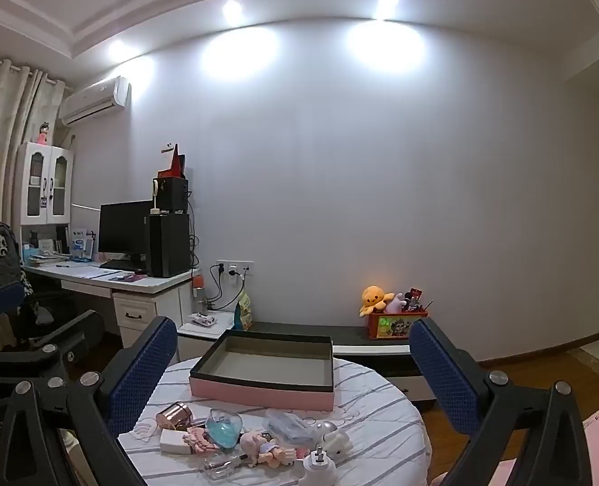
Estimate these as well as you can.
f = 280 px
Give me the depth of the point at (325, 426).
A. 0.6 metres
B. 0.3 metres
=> B
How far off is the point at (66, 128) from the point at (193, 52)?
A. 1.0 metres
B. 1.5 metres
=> B
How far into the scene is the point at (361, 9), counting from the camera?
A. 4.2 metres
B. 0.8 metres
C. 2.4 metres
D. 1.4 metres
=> D
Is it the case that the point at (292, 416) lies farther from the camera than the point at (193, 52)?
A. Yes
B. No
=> B
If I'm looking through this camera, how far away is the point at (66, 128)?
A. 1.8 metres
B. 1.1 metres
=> A
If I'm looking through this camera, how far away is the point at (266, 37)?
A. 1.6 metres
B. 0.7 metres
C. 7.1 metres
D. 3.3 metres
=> A
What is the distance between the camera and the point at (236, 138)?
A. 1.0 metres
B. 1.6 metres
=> B
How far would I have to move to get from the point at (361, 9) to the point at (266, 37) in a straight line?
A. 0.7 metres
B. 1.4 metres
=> A
